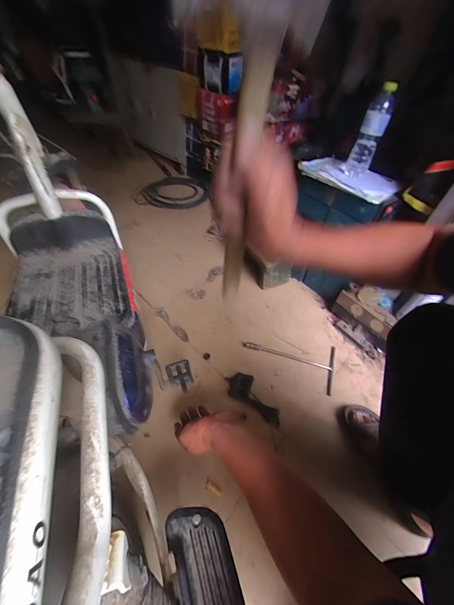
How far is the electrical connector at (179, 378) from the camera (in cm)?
57.8
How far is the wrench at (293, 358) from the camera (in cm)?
82.8
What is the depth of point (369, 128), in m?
0.715
